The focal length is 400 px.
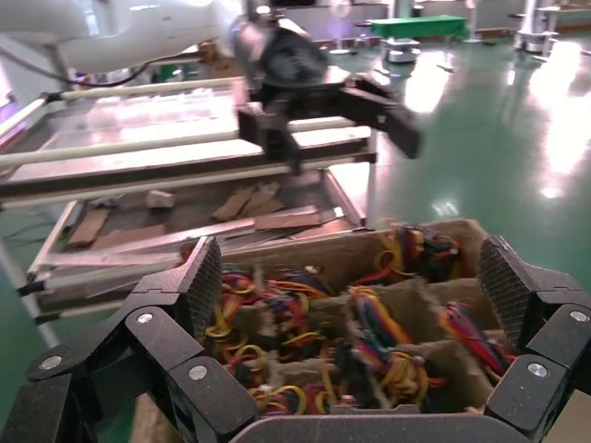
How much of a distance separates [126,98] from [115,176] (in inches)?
23.75

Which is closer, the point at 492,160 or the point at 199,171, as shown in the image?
the point at 199,171

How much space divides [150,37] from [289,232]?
0.994 metres

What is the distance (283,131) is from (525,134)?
3202mm

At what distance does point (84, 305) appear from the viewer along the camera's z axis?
123.0 centimetres

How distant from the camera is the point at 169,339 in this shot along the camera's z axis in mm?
94

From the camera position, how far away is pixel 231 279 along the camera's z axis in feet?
1.357

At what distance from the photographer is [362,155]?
1156mm

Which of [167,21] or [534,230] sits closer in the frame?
[167,21]

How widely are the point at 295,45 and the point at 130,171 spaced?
2.748 ft

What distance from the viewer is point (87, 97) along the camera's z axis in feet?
5.121

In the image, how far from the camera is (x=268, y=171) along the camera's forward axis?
1136mm

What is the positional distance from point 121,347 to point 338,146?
42.47 inches

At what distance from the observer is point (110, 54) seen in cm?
47.7

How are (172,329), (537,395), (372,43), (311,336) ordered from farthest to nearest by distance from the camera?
1. (372,43)
2. (311,336)
3. (172,329)
4. (537,395)

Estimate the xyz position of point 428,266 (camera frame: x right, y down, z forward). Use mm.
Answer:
(161, 54, 473)

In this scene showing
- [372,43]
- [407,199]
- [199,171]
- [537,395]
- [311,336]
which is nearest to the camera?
[537,395]

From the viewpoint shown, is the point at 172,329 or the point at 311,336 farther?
the point at 311,336

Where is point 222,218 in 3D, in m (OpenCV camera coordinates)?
(-0.277, -0.012, 1.562)

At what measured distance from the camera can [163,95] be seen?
1.555 meters

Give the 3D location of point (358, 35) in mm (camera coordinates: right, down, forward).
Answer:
(953, -2780, 5974)

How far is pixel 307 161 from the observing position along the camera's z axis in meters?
1.139

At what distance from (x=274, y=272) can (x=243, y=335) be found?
106 mm
